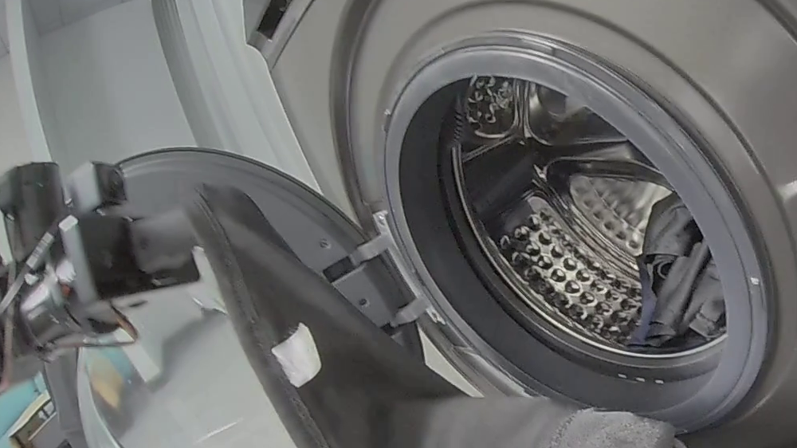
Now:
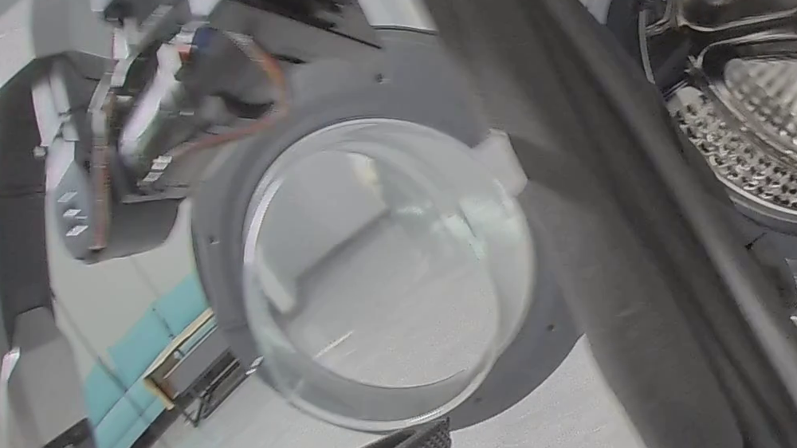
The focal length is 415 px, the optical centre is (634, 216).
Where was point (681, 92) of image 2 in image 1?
[530, 201]
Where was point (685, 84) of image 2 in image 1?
[533, 194]
